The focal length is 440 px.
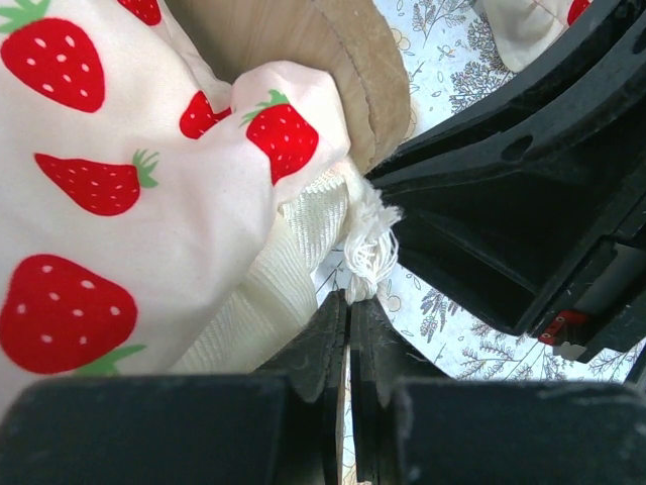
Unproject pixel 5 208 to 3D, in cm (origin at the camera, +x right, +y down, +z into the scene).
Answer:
(-4.6, -0.5, 6.6)

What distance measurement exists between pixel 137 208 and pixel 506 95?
0.346 feet

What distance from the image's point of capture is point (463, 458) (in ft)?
0.094

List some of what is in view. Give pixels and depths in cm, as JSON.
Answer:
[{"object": "cream fringed cloth", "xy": [372, 248], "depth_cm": 12.2}, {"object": "strawberry blanket", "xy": [84, 182], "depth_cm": 8.0}]

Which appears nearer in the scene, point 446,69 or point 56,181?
point 56,181

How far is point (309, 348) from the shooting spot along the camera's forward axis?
91mm

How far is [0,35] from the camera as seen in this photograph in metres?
0.084

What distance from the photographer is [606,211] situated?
0.092 meters

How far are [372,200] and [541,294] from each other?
0.055m

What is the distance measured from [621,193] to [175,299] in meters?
0.092

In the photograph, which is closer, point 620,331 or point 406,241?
point 620,331

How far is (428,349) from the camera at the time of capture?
0.246 m

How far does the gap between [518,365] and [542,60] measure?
20.0cm

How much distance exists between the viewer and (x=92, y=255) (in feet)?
0.223

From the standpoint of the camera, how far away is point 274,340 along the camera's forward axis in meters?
0.101

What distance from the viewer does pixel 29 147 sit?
0.077 m

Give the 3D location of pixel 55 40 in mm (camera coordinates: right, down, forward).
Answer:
(-51, -39, 88)

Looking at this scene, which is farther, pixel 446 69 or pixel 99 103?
pixel 446 69
